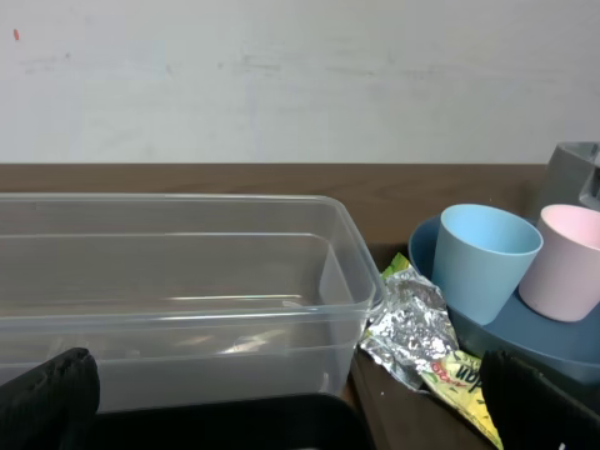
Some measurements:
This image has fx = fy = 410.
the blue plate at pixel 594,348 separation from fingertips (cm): 34.5
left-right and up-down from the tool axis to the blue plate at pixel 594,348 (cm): 24.8 to the right, 16.0 down
